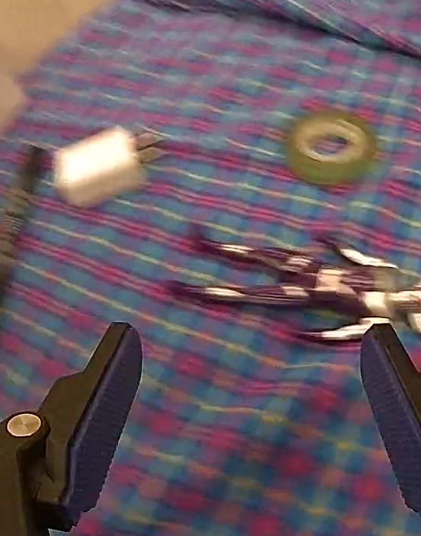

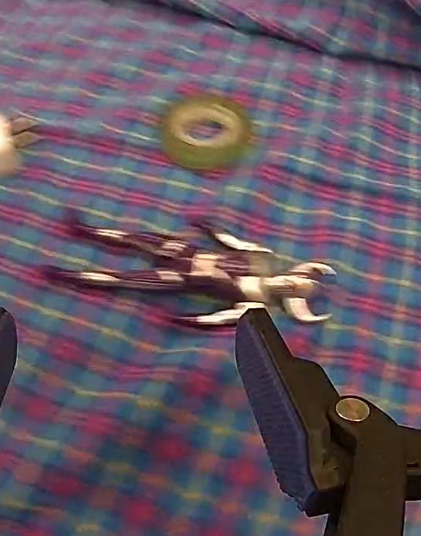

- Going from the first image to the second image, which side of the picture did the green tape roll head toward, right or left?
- Left.
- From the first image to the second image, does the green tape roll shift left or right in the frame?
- Left.
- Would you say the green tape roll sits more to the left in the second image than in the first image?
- Yes.
